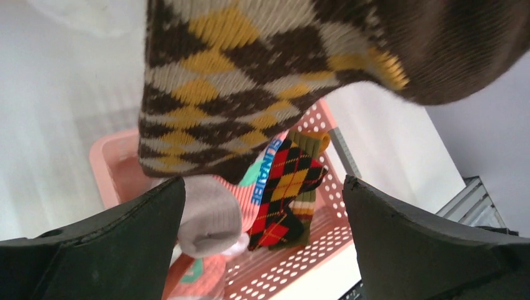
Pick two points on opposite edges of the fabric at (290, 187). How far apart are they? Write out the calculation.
Physical size ≈ 13.0 cm
Endpoints: (268, 245), (305, 153)
Size in the image = √((305 − 268)² + (245 − 153)²) = 99 px
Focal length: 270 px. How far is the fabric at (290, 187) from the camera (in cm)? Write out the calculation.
Depth = focal length × physical size / size in the image = 270 × 13.0 / 99 = 35.5 cm
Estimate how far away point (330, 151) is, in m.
0.41
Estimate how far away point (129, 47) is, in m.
0.37
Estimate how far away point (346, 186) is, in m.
0.14
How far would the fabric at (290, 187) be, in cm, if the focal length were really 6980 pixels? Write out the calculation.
Depth = focal length × physical size / size in the image = 6980 × 13.0 / 99 = 916.6 cm
